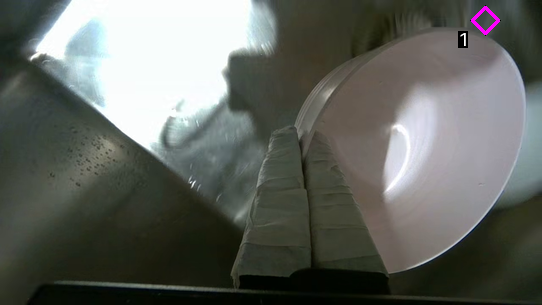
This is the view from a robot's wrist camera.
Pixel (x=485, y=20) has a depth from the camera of 28 cm.
